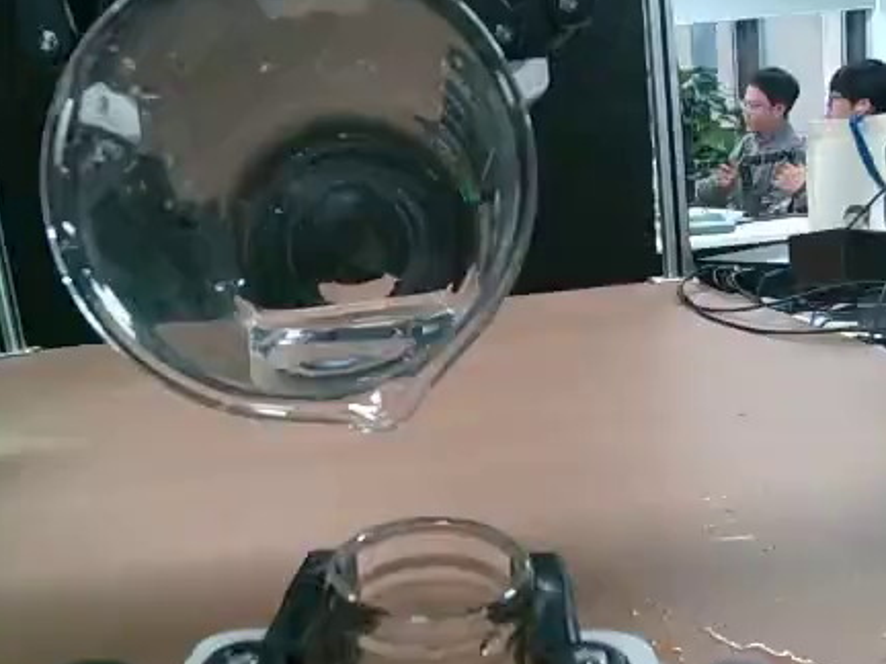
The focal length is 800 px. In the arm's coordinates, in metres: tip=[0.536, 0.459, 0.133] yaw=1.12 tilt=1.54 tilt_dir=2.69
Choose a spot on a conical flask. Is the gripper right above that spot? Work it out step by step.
Conical flask: at (435, 583)
Where the gripper would land: (439, 592)
Gap right in the picture ≈ 0.000 m
Gap up in the picture ≈ 0.001 m
Picture right, in the arm's axes = (cos(yaw), sin(yaw)) = (cos(1.12), sin(1.12)) = (0.436, 0.900)
Picture up, in the arm's axes = (-sin(yaw), cos(yaw)) = (-0.900, 0.436)
Move = gap right × picture right + gap up × picture up = 0.000 × (0.436, 0.900) + 0.001 × (-0.900, 0.436) = (-0.001, 0.000) m
Goal = tip + move = (0.536, 0.459) + (-0.001, 0.000) = (0.535, 0.459) m
Distance to move = √((-0.001)² + 0.000²) = 0.001 m
Lined up (within 0.02 m)? 0.001 < 0.02, so yes
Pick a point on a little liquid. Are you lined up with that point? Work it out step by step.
Little liquid: at (349, 343)
Where the gripper would land: (439, 592)
Gap right in the picture ≈ -0.021 m
Gap up in the picture ≈ 0.053 m
Picture right, in the arm's axes = (cos(yaw), sin(yaw)) = (cos(1.12), sin(1.12)) = (0.436, 0.900)
Picture up, in the arm's axes = (-sin(yaw), cos(yaw)) = (-0.900, 0.436)
Move = gap right × picture right + gap up × picture up = -0.021 × (0.436, 0.900) + 0.053 × (-0.900, 0.436) = (-0.057, 0.004) m
Goal = tip + move = (0.536, 0.459) + (-0.057, 0.004) = (0.479, 0.463) m
Distance to move = √((-0.057)² + 0.004²) = 0.057 m
Lined up (within 0.02 m)? 0.057 ≥ 0.02, so no
